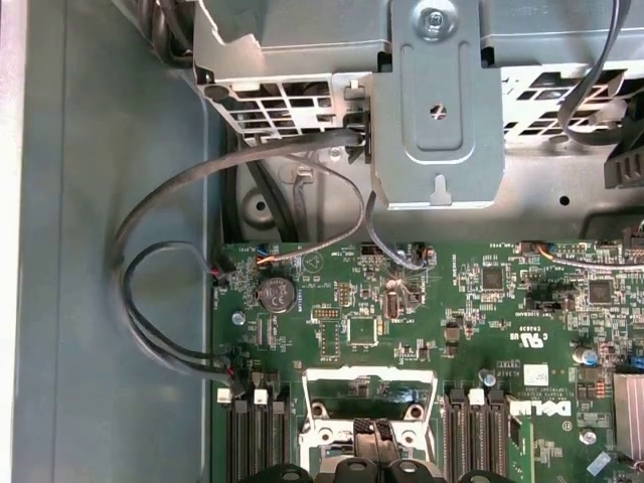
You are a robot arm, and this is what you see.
Input: The grey drive cage seen at (x=437, y=101) vs the cpu cover seen at (x=366, y=374), which is nearer the lens?
A) the grey drive cage B) the cpu cover
Output: A
Input: Estimate the distance from the camera to the green motherboard seen at (x=401, y=303).
A) 72 mm B) 106 mm C) 155 mm D) 227 mm
Output: D
Input: Length of the straight line joining the cpu cover seen at (x=366, y=374) and the green motherboard seen at (x=401, y=303)?
A) 45 mm B) 88 mm
Output: A
Input: What distance is the surface at (x=3, y=404) from the camera at?
A) 99 mm B) 47 mm C) 209 mm D) 440 mm
Output: A
Input: Which is farther away in this picture, the surface at (x=403, y=298) or the surface at (x=54, y=91)?
A) the surface at (x=54, y=91) B) the surface at (x=403, y=298)
Output: B
